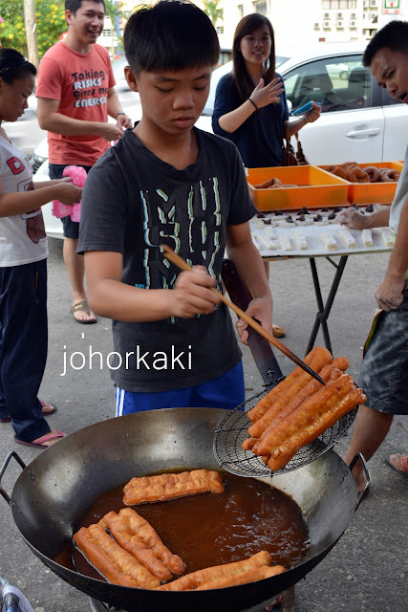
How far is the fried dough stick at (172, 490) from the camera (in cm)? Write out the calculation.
Edges: (123, 494), (222, 480)
Actual size ≈ 30.4 cm
Apparent size = √((222 - 123)² + (494 - 480)²) = 100 px
Focal length ≈ 620 px
Depth = focal length × actual size / apparent size = 620 × 30.4 / 100 = 188.5 cm
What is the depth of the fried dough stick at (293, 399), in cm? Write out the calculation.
Edges: (330, 353), (244, 449)
Actual size ≈ 37.4 cm
Apparent size = √((330 - 244)² + (449 - 353)²) = 129 px
Depth = focal length × actual size / apparent size = 620 × 37.4 / 129 = 179.8 cm
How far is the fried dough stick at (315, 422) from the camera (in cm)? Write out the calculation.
Edges: (262, 458), (354, 385)
Actual size ≈ 32.5 cm
Apparent size = √((354 - 262)² + (458 - 385)²) = 117 px
Depth = focal length × actual size / apparent size = 620 × 32.5 / 117 = 172.2 cm
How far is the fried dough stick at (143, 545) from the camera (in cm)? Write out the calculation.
Edges: (112, 511), (176, 576)
Actual size ≈ 24.2 cm
Apparent size = √((176 - 112)² + (576 - 511)²) = 91 px
Depth = focal length × actual size / apparent size = 620 × 24.2 / 91 = 164.9 cm
